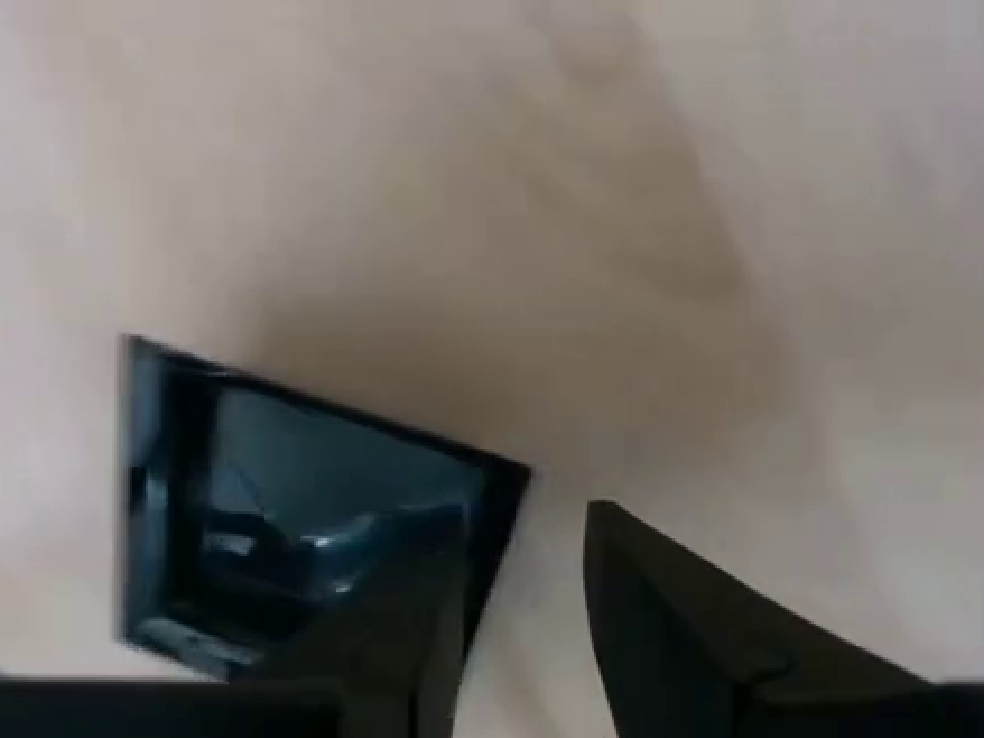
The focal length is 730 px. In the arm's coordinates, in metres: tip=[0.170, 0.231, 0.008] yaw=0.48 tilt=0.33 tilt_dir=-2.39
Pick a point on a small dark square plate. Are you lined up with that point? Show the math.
Small dark square plate: at (288, 492)
Where the gripper would land: (528, 509)
Offset right in the image ≈ -0.041 m
Offset up in the image ≈ -0.003 m
Image right, in the arm's axes = (cos(yaw), sin(yaw)) = (cos(0.48), sin(0.48)) = (0.887, 0.462)
Image up, in the arm's axes = (-sin(yaw), cos(yaw)) = (-0.462, 0.887)
Move = offset right × image right + offset up × image up = -0.041 × (0.887, 0.462) + (-0.003) × (-0.462, 0.887) = (-0.035, -0.022) m
New position = tip + move = (0.170, 0.231) + (-0.035, -0.022) = (0.135, 0.209) m
Distance to move = √((-0.035)² + (-0.022)²) = 0.041 m
Lined up (within 0.02 m)? 0.041 ≥ 0.02, so no
